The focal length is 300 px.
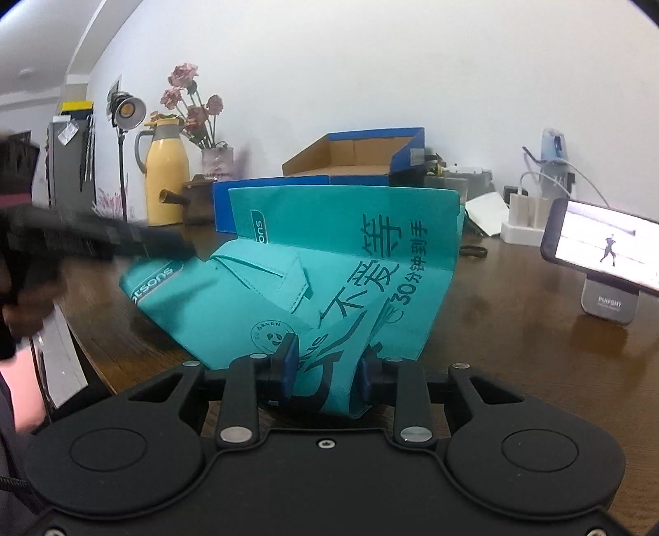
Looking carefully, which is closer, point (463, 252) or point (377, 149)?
point (463, 252)

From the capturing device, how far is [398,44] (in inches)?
26.94

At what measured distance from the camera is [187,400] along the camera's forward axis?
2.64 inches

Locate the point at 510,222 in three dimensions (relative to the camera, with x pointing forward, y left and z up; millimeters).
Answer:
(483, -335, 87)

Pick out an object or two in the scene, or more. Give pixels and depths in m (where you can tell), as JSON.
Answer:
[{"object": "bench", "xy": [515, 330], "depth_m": 0.199}, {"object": "bag", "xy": [330, 268]}]

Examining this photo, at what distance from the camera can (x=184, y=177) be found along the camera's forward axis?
0.767m

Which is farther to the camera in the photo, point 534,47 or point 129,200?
point 129,200

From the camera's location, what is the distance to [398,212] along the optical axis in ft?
0.594

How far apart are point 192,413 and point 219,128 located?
1335 mm

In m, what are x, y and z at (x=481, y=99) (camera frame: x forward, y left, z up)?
(0.620, -0.393, 0.434)

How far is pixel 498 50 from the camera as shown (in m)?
0.541

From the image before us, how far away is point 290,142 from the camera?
0.994 m

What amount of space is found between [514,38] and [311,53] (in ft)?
2.109

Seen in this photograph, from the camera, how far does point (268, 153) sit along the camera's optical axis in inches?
41.67

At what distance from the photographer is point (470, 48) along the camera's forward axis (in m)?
0.580

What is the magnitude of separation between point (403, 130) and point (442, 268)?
2.238 ft

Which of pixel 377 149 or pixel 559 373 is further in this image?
pixel 377 149

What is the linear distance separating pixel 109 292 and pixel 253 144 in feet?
3.072
